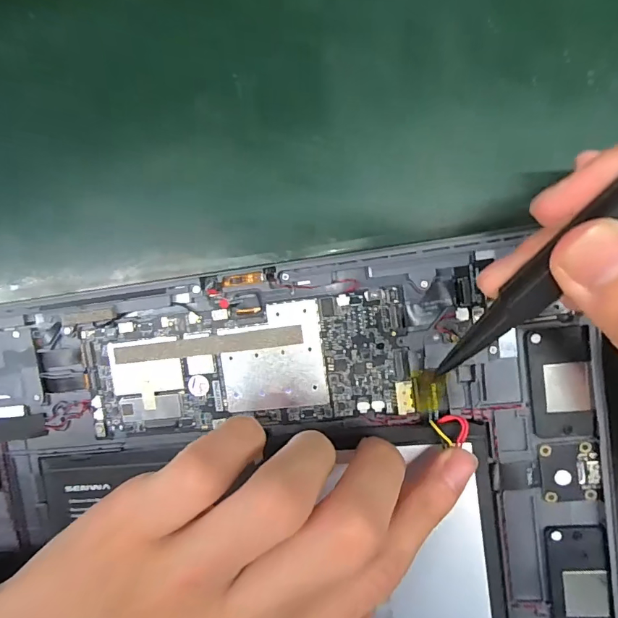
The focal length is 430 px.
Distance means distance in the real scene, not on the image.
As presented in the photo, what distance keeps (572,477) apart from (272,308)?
118 mm

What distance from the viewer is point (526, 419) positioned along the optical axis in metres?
0.15

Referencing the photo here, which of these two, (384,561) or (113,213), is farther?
(113,213)

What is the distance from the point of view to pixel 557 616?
147 millimetres

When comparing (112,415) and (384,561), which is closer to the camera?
(384,561)

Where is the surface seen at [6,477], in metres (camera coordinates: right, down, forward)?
(-0.128, 0.071, 0.180)

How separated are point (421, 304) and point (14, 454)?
6.98 inches

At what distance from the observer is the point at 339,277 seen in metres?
0.15

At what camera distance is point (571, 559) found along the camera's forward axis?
0.477ft

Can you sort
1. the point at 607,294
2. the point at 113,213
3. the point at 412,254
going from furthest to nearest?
the point at 113,213 → the point at 412,254 → the point at 607,294

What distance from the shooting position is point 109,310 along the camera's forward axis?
16.8 centimetres

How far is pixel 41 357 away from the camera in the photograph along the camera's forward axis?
6.84 inches

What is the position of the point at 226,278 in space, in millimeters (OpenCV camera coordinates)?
(-30, -10, 158)

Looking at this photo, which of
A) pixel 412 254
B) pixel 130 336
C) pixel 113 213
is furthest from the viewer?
pixel 113 213

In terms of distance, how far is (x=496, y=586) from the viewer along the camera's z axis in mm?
149

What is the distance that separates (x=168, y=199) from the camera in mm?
428

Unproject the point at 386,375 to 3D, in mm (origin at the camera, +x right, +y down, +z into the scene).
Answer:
(27, 24, 153)

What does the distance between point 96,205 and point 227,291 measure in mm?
246

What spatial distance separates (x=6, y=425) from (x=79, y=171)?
0.21m

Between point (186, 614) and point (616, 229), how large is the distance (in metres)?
0.14

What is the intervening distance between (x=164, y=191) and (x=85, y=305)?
10.93 inches

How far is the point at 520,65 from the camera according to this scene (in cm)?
16.5
